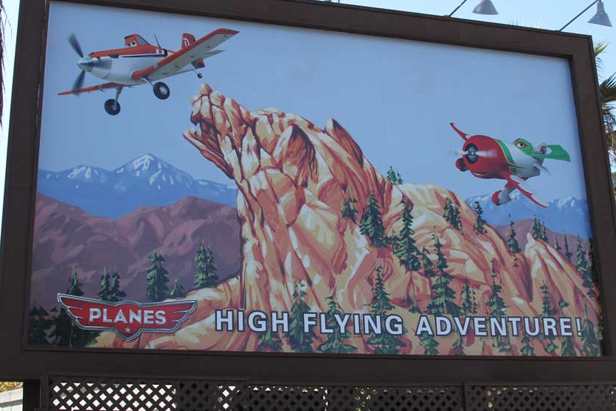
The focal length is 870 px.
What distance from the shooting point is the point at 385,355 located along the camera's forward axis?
1000 cm

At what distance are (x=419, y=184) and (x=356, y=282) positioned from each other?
5.28ft

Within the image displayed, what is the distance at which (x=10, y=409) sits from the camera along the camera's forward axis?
702 inches

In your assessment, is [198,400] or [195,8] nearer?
[198,400]

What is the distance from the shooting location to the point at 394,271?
10.5m

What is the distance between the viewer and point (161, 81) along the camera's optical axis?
10561mm

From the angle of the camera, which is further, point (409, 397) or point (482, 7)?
point (482, 7)

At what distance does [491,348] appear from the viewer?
10.4 meters

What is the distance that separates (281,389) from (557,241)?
4.21m

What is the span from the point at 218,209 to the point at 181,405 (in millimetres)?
2305

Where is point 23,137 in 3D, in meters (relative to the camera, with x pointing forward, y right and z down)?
(9.70, -3.17, -0.76)

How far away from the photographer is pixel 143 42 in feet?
34.8

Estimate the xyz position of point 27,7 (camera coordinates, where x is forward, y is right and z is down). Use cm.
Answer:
(1027, -331, -233)

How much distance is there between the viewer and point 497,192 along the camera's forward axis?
1129 centimetres

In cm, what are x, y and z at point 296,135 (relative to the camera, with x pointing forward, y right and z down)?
(1079, -14, -86)

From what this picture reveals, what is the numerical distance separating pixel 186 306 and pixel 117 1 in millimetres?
3881

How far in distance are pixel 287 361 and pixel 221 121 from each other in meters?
3.02

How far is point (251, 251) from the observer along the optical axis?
10.1 metres

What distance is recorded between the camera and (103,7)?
419 inches

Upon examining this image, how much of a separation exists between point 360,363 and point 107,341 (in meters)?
2.81
